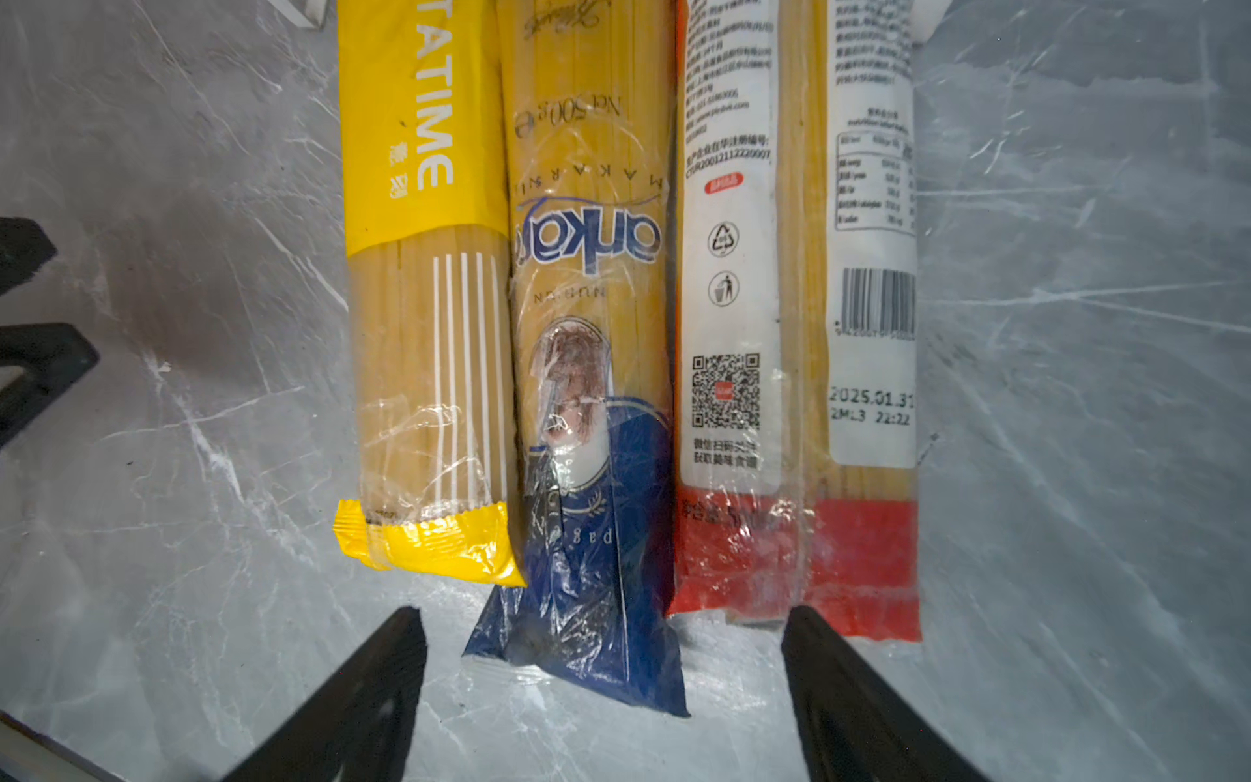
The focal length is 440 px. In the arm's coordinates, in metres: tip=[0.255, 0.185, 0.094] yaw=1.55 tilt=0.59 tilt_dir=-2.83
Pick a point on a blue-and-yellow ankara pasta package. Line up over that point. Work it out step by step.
Blue-and-yellow ankara pasta package: at (584, 55)
Going straight down, the gripper lands at: (649, 557)
Error right in the picture ≈ -0.025 m
Error up in the picture ≈ 0.172 m
Picture right, in the arm's axes = (cos(yaw), sin(yaw)) = (cos(1.55), sin(1.55)) = (0.021, 1.000)
Picture up, in the arm's axes = (-sin(yaw), cos(yaw)) = (-1.000, 0.021)
Move = error right · picture right + error up · picture up = -0.025 · (0.021, 1.000) + 0.172 · (-1.000, 0.021) = (-0.173, -0.021) m
Target = tip + move = (0.255, 0.185) + (-0.173, -0.021) = (0.082, 0.164) m
Distance to move = √((-0.173)² + (-0.021)²) = 0.174 m
Already lined up (within 0.02 m)? 0.174 ≥ 0.02, so no
